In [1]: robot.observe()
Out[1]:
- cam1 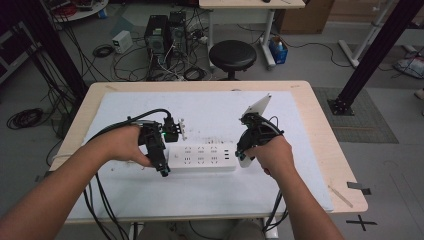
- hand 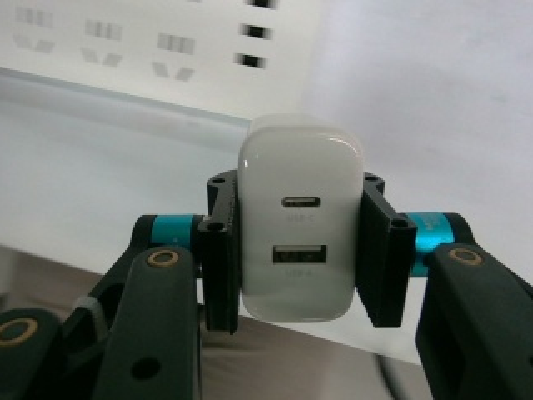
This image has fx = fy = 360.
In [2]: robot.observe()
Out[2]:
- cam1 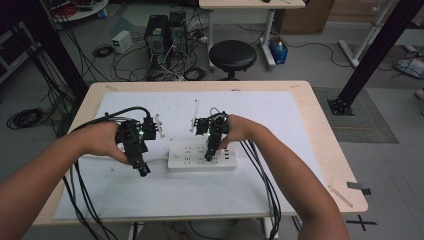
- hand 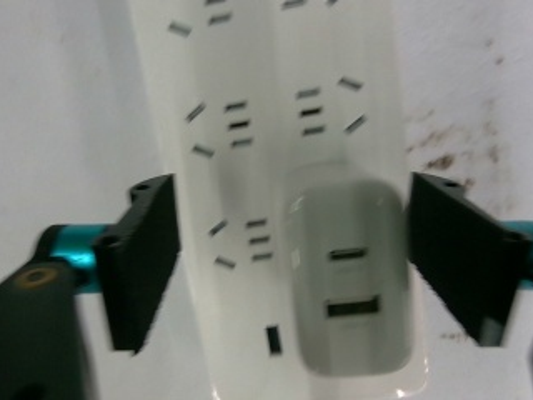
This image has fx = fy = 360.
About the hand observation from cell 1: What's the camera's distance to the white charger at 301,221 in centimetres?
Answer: 9.9 centimeters from the camera.
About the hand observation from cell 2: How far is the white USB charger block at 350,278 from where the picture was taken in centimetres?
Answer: Looks like 11.9 centimeters.
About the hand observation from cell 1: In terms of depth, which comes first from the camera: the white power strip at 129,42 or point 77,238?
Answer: The nearer one is the white power strip at 129,42.
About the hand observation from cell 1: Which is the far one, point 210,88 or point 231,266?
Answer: That would be point 210,88.
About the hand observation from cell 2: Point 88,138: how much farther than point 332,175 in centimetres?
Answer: Around 4.0 centimeters deeper.
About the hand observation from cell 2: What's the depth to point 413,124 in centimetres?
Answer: It's roughly 14.9 centimeters from the lens.
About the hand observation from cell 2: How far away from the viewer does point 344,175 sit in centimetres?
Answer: The camera is 11.8 centimeters from point 344,175.
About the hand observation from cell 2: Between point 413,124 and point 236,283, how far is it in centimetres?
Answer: It's about 9.6 centimeters.
